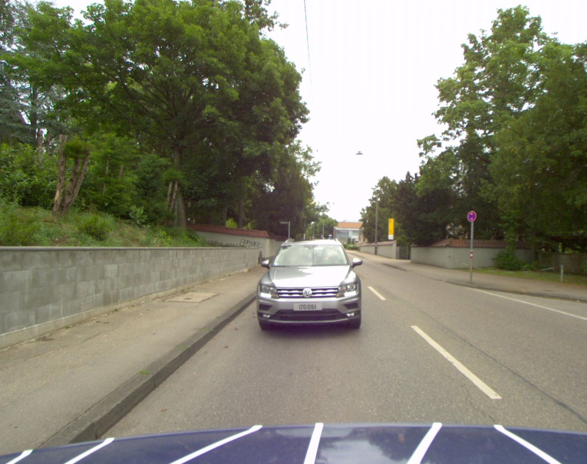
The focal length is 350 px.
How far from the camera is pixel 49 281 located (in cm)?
528

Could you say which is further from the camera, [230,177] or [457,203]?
[457,203]

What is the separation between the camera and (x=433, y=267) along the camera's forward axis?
24.0 m

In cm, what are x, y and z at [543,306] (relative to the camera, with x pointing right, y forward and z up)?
(709, 926, -211)

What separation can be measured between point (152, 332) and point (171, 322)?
76cm

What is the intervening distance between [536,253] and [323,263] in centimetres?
2117

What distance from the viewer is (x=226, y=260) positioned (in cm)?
1462

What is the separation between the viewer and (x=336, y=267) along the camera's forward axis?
7.72 m

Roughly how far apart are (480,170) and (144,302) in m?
26.5

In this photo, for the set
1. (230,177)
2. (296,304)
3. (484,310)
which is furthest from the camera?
(230,177)

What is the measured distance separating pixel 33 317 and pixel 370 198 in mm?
61574

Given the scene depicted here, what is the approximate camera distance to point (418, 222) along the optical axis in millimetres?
27633

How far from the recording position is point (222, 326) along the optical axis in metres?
6.70

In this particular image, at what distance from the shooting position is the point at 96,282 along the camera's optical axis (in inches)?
250

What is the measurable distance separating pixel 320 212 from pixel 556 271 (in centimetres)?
2251

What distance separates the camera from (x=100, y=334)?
19.2 ft

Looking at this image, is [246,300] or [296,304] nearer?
[296,304]

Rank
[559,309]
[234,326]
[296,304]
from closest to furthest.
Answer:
[296,304] < [234,326] < [559,309]

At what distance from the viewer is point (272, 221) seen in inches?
1015

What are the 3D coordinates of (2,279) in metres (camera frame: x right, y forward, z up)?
(-3.54, 4.56, -0.59)

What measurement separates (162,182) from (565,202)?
16.7 meters

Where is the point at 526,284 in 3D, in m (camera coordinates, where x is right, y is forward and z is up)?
(10.03, 14.12, -2.25)
